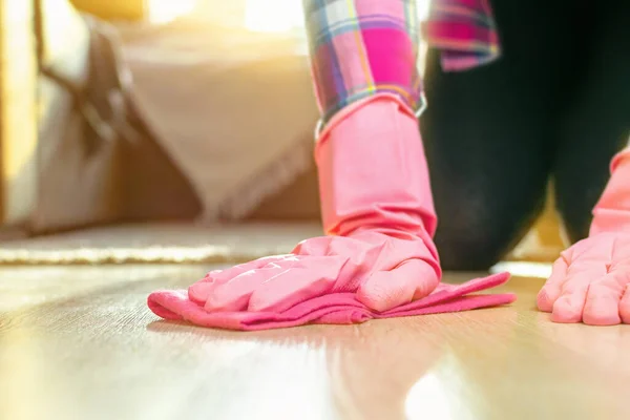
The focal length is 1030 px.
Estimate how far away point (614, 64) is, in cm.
125.6
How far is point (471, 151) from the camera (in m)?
1.297
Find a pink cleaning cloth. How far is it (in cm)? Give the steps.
Location: (331, 308)
Edges: (158, 314), (513, 298)
Span in the image = sqrt((513 - 158)^2 + (314 - 298)^2) = 355 px
Physical span: about 27.3 cm
Depth = focal length * physical span / span in the image = 1030 * 27.3 / 355 = 79.2 cm
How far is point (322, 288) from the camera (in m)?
0.793
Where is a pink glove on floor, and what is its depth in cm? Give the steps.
Location: (354, 226)
Edges: (234, 327), (423, 160)
Span in the image = sqrt((423 - 234)^2 + (327 - 160)^2) = 252 px
Physical span: about 20.9 cm
Depth = focal length * physical span / span in the image = 1030 * 20.9 / 252 = 85.4 cm
